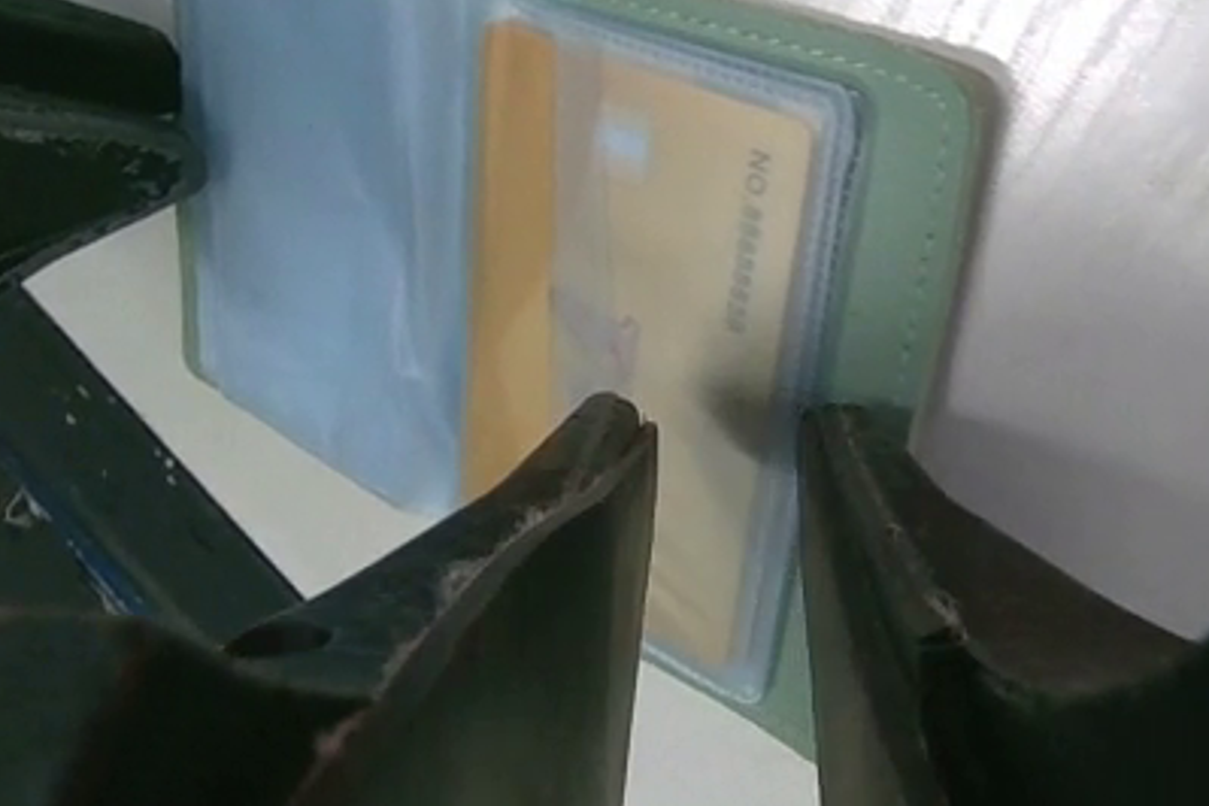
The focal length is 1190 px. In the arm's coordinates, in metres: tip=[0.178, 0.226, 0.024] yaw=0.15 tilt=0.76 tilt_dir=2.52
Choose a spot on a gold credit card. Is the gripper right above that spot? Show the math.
Gold credit card: pixel (640, 222)
Spot straight below the gripper: (771, 383)
Gap right in the picture: about -0.023 m
Gap up in the picture: about 0.018 m
Picture right, in the arm's axes = (cos(yaw), sin(yaw)) = (cos(0.15), sin(0.15)) = (0.989, 0.149)
Picture up, in the arm's axes = (-sin(yaw), cos(yaw)) = (-0.149, 0.989)
Move = gap right * picture right + gap up * picture up = -0.023 * (0.989, 0.149) + 0.018 * (-0.149, 0.989) = (-0.025, 0.014) m
Goal = tip + move = (0.178, 0.226) + (-0.025, 0.014) = (0.153, 0.240) m
Distance to move = sqrt((-0.025)^2 + 0.014^2) = 0.029 m
Lined up (within 0.02 m)? 0.029 >= 0.02, so no
